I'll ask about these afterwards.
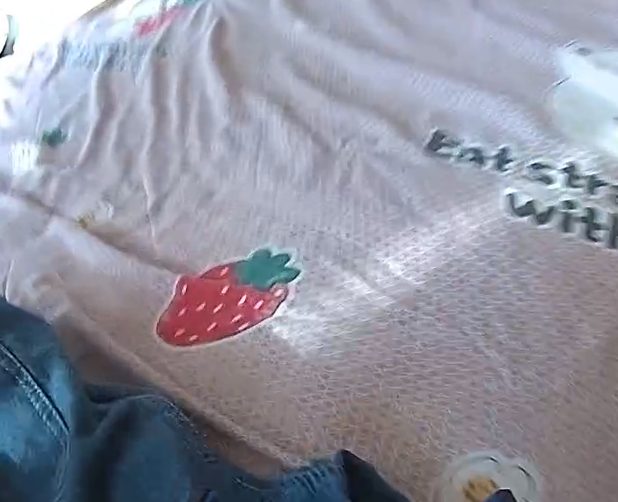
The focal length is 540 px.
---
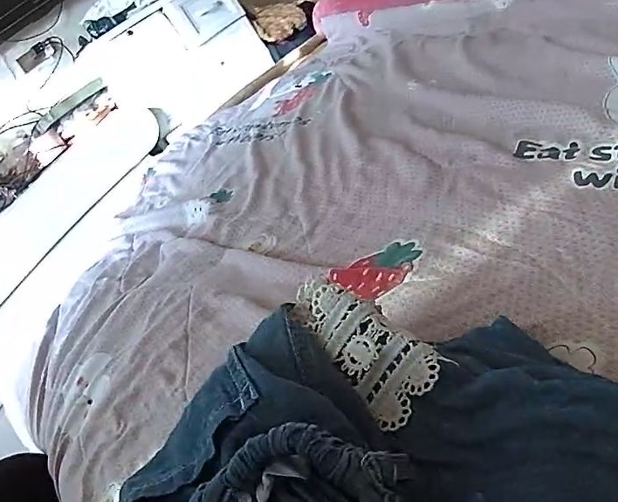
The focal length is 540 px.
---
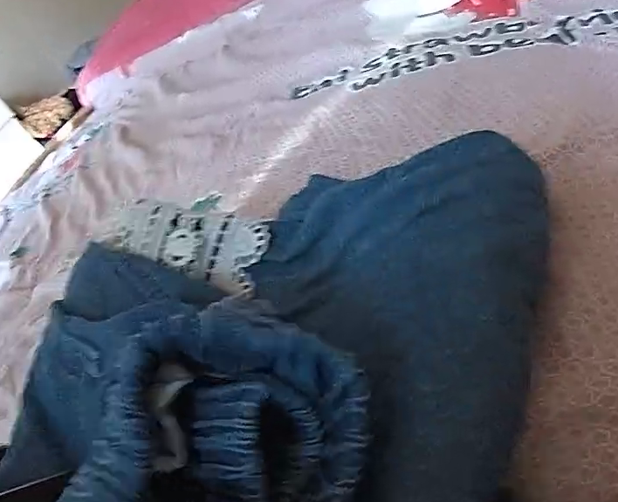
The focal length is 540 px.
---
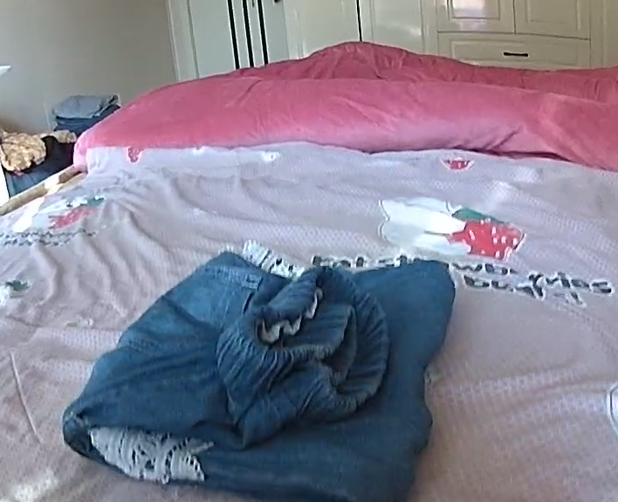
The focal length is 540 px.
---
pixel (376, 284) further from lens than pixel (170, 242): No
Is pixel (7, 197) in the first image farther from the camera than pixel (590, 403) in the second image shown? Yes
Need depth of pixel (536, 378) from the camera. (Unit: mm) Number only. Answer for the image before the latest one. 120
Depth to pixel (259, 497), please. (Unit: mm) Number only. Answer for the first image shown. 154
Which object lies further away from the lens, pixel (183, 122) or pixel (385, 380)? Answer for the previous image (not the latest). pixel (183, 122)
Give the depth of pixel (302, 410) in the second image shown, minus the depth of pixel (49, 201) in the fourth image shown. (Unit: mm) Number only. -709
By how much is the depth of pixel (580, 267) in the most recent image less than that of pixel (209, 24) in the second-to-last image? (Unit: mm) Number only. 325
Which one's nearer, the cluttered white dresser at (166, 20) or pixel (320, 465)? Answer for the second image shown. pixel (320, 465)
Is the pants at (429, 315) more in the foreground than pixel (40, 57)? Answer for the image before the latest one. Yes
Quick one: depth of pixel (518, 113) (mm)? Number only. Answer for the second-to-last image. 224
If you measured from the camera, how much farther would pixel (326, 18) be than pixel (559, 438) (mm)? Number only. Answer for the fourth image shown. 2505
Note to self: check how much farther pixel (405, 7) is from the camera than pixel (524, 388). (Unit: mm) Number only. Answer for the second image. 621
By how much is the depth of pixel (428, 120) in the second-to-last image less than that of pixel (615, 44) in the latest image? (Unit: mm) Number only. 2075
